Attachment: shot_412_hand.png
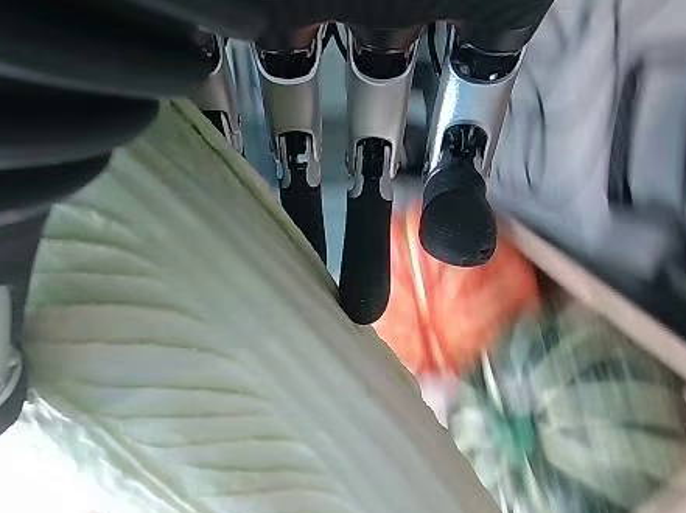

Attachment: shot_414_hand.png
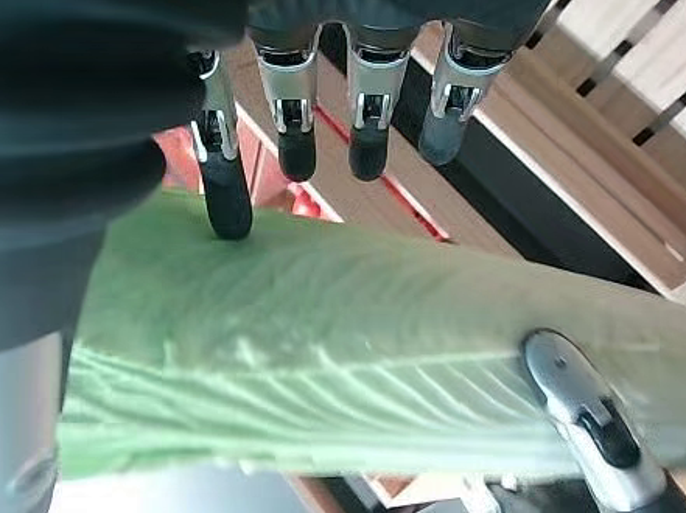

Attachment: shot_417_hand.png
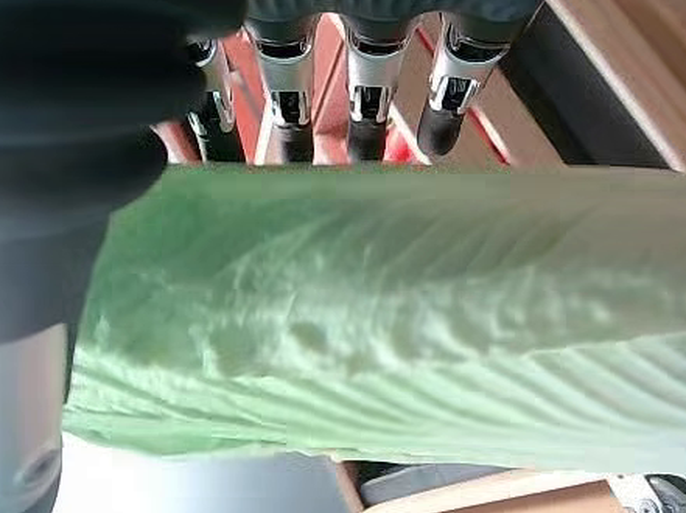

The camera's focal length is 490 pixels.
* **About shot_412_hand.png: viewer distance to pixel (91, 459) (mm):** 92
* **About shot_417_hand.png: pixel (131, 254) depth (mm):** 94
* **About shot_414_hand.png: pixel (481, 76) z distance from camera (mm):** 143
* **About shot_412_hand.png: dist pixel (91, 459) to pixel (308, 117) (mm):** 100
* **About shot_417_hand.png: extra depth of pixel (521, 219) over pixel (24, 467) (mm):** 39
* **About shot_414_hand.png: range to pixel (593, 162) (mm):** 534
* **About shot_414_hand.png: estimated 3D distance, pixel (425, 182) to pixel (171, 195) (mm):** 401
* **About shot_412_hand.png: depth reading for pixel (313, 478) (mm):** 109
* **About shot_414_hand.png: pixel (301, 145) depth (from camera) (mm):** 168
